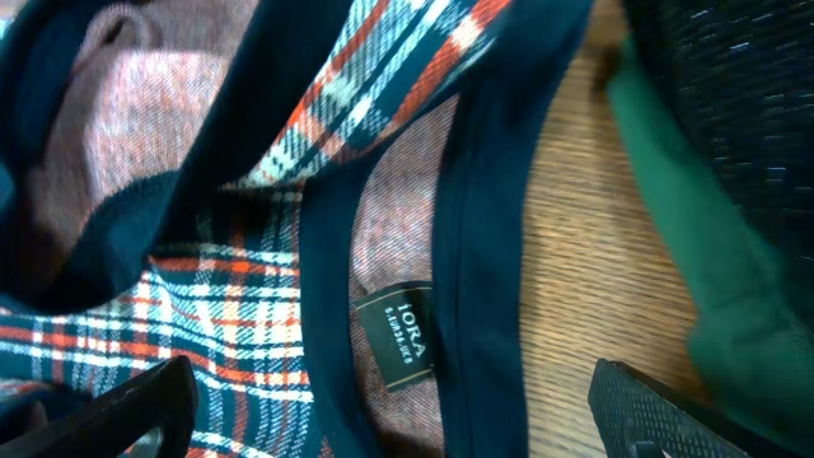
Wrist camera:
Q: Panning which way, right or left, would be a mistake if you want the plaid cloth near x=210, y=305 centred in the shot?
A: right
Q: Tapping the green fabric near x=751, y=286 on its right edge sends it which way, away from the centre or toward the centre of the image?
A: toward the centre
